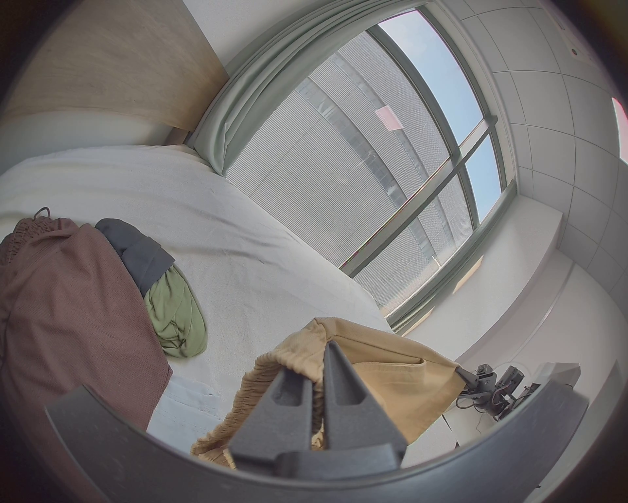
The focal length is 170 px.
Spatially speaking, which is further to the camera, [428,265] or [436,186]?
[428,265]

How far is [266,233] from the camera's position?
0.788 m

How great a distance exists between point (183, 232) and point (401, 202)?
1.638m

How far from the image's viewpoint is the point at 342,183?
125.4 centimetres

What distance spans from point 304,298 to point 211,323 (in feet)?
1.236

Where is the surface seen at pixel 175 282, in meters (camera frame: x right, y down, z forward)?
(-0.231, 0.051, 0.233)

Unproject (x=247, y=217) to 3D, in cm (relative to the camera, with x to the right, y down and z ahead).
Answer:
(-30.5, -15.4, 73.7)

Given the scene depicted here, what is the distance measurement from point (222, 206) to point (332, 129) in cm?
94.2

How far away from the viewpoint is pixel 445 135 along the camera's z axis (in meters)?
1.151

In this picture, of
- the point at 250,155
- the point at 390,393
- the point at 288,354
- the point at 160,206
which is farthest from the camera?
the point at 250,155

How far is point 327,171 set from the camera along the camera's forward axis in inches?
46.63

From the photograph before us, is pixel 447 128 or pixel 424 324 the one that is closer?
pixel 447 128

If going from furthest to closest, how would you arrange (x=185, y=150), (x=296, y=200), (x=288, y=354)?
(x=296, y=200) > (x=185, y=150) > (x=288, y=354)

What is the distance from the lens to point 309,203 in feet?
4.157

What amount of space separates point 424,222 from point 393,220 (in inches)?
14.39

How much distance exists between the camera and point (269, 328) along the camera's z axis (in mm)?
373

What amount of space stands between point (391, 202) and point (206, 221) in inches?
57.15

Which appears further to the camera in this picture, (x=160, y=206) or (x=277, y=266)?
(x=277, y=266)

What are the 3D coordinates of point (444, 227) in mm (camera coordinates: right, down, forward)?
(1457, -268, 1592)

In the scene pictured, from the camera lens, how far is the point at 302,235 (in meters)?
1.381

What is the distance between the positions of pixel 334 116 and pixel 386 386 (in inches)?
54.47

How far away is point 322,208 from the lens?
4.308ft

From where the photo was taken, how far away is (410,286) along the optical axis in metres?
1.881
